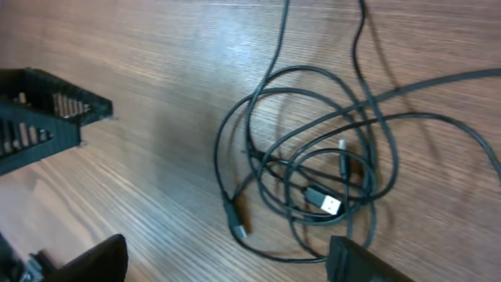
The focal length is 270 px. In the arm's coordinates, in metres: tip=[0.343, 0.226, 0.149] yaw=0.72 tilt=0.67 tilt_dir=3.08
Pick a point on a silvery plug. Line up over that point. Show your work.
Silvery plug: pixel (331, 203)
Where the gripper would land: (320, 196)
Error right in the picture ≈ 0.008 m
Error up in the picture ≈ -0.004 m
Picture right, in the arm's axes = (cos(yaw), sin(yaw)) = (cos(0.72), sin(0.72)) = (0.752, 0.659)
Picture up, in the arm's axes = (-sin(yaw), cos(yaw)) = (-0.659, 0.752)
Move = error right × picture right + error up × picture up = 0.008 × (0.752, 0.659) + (-0.004) × (-0.659, 0.752) = (0.009, 0.002) m
New position = tip + move = (0.343, 0.226) + (0.009, 0.002) = (0.352, 0.228) m
Length of the move = √(0.009² + 0.002²) = 0.009 m
Lined up to begin with (within 0.02 m)? 0.009 < 0.02, so yes
